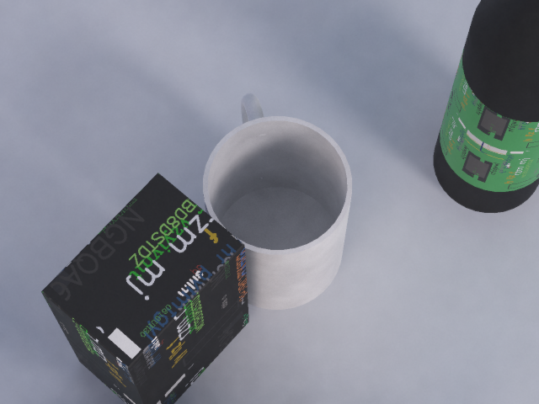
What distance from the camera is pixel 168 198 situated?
0.74m

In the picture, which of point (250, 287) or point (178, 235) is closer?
point (178, 235)

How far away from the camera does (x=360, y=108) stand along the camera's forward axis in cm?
93.1

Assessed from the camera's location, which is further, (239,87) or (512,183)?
(239,87)

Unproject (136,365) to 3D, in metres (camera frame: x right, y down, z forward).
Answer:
(-0.072, 0.088, 0.712)

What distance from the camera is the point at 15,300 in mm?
880

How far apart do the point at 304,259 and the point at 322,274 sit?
2.22 inches

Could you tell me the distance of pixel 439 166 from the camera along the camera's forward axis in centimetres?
89.5

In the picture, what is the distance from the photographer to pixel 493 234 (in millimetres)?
897

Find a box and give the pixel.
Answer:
(152,296)

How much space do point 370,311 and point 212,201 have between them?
0.436 ft

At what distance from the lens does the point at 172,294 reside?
2.356 feet

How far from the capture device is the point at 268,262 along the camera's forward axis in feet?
2.58

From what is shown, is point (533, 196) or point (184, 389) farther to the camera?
point (533, 196)

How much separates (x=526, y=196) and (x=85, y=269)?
0.33m

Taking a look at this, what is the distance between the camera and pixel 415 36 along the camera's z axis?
3.121 feet

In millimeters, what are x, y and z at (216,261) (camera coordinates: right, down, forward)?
(-29, 33, 725)

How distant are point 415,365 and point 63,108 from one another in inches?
11.97
